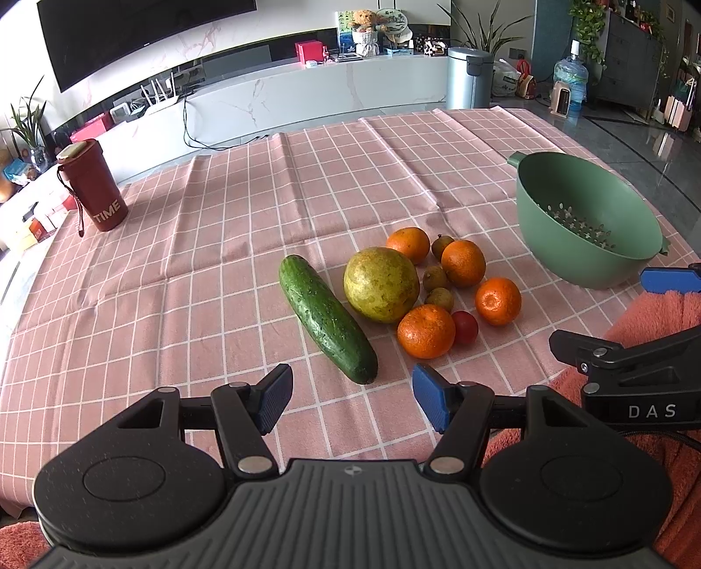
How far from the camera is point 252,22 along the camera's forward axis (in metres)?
1.28

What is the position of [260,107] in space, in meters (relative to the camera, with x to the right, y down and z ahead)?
(-0.490, -0.996, 1.488)

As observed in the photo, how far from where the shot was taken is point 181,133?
143.7 centimetres

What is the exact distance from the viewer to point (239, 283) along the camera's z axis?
1.139 feet

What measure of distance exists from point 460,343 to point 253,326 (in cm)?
19.6

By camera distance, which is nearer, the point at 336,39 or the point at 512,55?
the point at 336,39

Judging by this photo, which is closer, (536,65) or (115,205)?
(115,205)

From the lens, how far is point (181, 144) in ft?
4.85

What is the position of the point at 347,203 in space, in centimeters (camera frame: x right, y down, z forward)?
(-0.7, -12.0, 42.1)

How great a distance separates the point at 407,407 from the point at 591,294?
251 mm

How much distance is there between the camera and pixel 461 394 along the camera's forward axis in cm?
9.9

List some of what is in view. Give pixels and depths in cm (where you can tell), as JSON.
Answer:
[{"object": "red tumbler marked TIME", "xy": [94, 191], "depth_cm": 39.8}, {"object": "red tomato", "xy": [465, 327], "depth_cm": 27.1}, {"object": "empty green colander", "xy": [586, 219], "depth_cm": 36.9}, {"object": "pink checked tablecloth", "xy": [219, 285], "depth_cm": 34.9}, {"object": "cucumber", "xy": [326, 317], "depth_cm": 27.0}, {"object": "fuzzy coral cloth", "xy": [648, 315]}]

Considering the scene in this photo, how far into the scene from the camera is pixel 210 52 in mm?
1335

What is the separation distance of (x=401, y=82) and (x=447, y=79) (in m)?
0.28

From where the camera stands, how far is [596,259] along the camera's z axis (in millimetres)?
243

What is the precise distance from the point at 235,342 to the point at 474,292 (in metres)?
0.24

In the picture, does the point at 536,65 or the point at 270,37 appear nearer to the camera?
the point at 270,37

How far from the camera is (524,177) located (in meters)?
0.34
